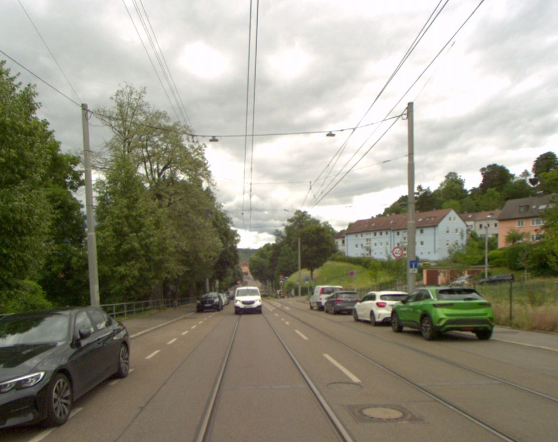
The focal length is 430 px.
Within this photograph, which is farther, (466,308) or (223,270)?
(223,270)

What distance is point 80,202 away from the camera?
893 inches

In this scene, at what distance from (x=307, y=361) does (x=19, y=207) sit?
7.42 metres

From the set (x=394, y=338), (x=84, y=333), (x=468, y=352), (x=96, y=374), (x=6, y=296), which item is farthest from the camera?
(x=394, y=338)

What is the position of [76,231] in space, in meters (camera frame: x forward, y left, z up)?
(24.10, 11.68, -0.63)

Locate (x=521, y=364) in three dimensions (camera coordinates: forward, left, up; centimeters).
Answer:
(914, -508, -304)

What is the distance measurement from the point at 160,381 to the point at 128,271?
676 inches

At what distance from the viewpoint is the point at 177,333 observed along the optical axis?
1739cm

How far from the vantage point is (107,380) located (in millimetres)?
6843

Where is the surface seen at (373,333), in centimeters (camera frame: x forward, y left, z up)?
(1560, -339, -412)

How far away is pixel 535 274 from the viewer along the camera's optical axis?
6361 cm

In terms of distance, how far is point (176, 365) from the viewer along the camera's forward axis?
368 inches

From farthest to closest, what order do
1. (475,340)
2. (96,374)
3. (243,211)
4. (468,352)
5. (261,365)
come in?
1. (243,211)
2. (475,340)
3. (468,352)
4. (261,365)
5. (96,374)

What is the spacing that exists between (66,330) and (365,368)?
19.5ft

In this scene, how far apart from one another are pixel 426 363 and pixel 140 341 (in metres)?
9.95

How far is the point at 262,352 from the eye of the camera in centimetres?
1100

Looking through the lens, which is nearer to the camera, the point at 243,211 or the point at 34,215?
the point at 34,215

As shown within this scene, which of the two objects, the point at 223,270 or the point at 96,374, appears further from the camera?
the point at 223,270

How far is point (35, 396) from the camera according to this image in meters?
4.53

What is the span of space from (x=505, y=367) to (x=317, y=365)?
12.4 ft

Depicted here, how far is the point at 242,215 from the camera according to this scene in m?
21.8

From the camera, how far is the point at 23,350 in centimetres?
674

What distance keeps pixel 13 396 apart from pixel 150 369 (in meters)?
4.99
